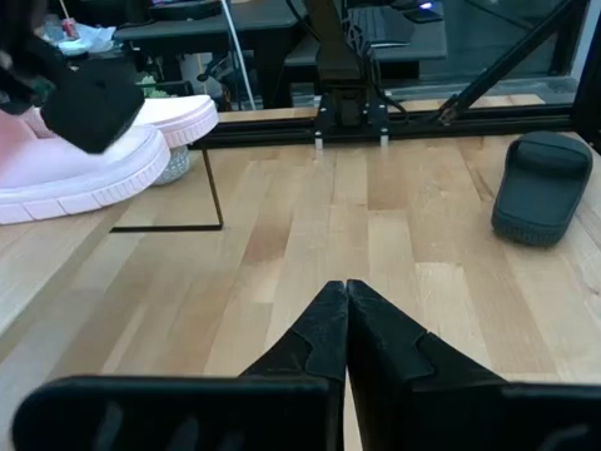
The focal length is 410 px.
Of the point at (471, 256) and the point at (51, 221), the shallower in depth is the point at (51, 221).
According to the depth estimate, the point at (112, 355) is 36.6 centimetres from the camera.
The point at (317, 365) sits 6.1 centimetres from the camera.
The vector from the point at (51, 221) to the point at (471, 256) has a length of 37.5 centimetres.
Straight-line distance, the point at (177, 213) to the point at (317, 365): 51.7 centimetres.
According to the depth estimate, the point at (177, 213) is 54.9 centimetres from the camera.
